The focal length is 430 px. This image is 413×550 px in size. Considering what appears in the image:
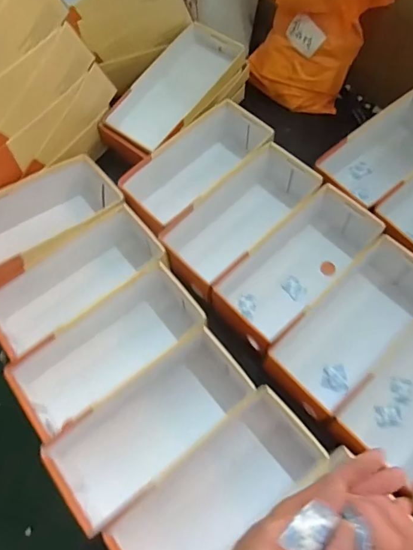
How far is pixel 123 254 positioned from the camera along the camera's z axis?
798mm

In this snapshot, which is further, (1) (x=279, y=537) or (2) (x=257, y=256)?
(2) (x=257, y=256)

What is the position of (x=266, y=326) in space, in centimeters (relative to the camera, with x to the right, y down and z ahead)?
(9.8, 8.5, 71.2)

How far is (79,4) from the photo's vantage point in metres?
0.749

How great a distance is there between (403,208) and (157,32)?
58.2cm

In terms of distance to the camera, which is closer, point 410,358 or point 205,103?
point 410,358

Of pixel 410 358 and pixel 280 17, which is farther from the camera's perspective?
pixel 280 17

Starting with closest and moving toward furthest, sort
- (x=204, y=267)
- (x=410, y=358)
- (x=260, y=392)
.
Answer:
(x=260, y=392) < (x=410, y=358) < (x=204, y=267)

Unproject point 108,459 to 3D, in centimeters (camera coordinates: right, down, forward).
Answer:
(-14.7, 27.5, 64.2)

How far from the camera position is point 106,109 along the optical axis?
811mm

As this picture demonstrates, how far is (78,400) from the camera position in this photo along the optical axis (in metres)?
0.700

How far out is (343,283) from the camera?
2.418 ft

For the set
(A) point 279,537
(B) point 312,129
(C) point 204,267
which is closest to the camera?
(A) point 279,537

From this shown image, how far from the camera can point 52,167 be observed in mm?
758

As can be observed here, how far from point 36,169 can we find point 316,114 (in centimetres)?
57.8

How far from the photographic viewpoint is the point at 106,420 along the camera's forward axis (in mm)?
654

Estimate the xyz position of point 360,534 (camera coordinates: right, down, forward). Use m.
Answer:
(0.106, 0.179, 0.298)

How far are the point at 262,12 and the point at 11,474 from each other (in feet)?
4.689

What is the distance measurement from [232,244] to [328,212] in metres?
0.183

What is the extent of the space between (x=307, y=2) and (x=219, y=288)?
0.548 metres

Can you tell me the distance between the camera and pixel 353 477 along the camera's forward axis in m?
0.329

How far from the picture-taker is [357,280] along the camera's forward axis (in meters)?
0.744

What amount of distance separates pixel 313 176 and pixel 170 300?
0.330 metres
